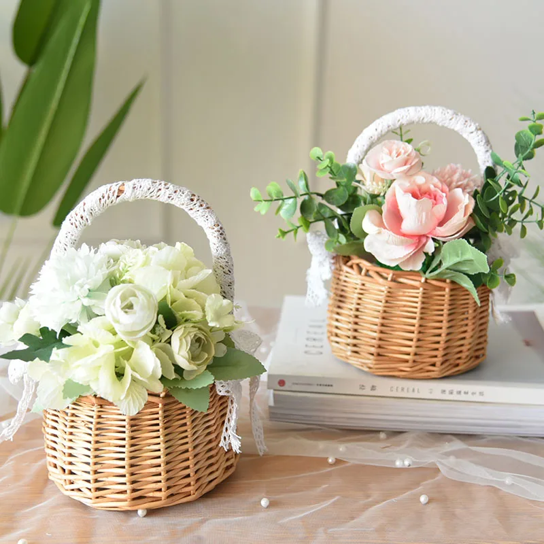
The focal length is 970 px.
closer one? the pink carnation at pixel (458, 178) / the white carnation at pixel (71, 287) white carnation
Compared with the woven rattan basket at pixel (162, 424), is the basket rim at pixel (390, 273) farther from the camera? Yep
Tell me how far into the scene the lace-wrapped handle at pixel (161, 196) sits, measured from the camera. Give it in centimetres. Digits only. 66
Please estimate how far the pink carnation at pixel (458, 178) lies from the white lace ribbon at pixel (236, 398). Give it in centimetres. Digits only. 24
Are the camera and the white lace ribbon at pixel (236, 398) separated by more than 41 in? Nope
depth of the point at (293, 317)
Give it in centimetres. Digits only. 94
